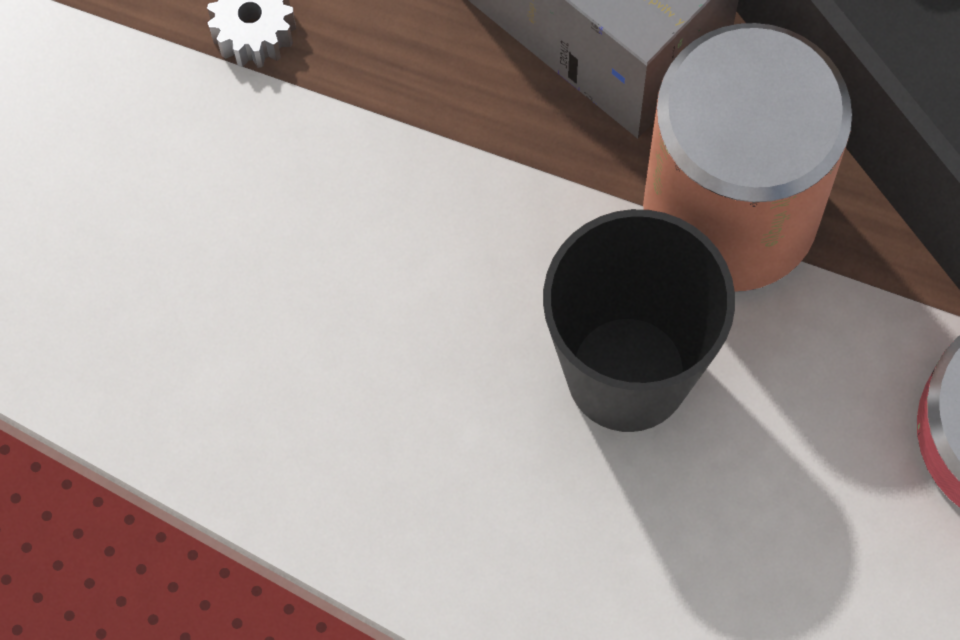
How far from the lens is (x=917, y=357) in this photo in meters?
0.98

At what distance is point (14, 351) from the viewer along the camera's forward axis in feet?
3.23

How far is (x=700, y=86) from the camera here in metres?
0.90

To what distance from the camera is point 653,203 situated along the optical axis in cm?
95.7

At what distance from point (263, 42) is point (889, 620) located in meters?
0.36

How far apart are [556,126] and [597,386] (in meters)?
0.17

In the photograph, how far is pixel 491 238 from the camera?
1.00m

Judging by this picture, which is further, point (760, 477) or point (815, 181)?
point (760, 477)

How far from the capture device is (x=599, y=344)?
0.98 m

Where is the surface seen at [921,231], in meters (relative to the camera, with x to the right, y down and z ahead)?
(0.185, -0.037, 0.987)

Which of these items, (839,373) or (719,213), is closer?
(719,213)

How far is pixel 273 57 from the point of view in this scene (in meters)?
1.02

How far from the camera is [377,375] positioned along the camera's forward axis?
97.9cm

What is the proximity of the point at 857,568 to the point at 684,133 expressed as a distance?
0.639ft

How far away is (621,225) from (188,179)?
207 millimetres

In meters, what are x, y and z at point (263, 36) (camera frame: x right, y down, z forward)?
(-0.093, -0.121, 1.011)
